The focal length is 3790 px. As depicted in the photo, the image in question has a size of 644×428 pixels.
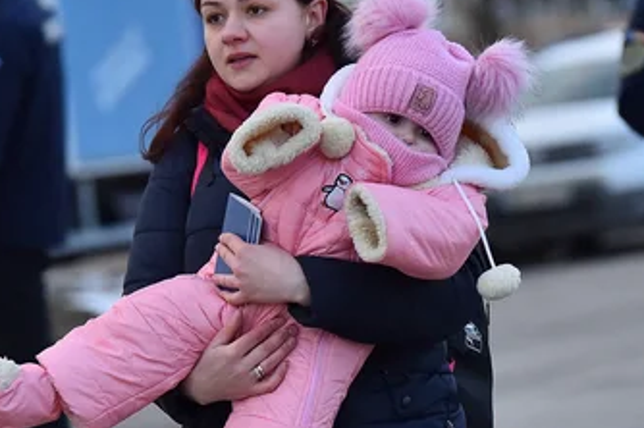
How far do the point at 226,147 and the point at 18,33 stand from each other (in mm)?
6314

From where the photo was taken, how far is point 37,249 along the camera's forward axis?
12.4 meters

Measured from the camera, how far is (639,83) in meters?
9.99

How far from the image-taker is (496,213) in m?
8.54

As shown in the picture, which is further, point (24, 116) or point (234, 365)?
point (24, 116)

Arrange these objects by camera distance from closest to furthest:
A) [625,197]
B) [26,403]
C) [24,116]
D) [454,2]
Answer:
[26,403] → [24,116] → [625,197] → [454,2]

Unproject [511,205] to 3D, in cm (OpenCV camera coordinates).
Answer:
(147, -7, 2936)

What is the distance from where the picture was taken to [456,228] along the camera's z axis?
5935 millimetres

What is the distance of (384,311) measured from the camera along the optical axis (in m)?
5.92

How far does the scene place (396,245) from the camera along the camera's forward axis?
5786 mm

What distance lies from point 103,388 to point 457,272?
2.14 feet

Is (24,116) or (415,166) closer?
(415,166)

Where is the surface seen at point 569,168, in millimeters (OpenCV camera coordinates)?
(1914, -350, 29282)

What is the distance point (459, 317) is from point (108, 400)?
615 mm

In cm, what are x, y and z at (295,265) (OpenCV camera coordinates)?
(-4, 8, 591)

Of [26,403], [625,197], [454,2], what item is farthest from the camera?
[454,2]

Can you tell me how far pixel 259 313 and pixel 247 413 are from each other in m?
0.16

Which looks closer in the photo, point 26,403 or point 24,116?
point 26,403

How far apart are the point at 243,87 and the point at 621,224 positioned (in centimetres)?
2354

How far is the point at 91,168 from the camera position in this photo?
30.2 m

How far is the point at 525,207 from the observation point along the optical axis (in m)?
29.4

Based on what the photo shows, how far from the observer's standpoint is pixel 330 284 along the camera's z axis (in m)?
5.88

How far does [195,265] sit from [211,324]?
0.22 metres
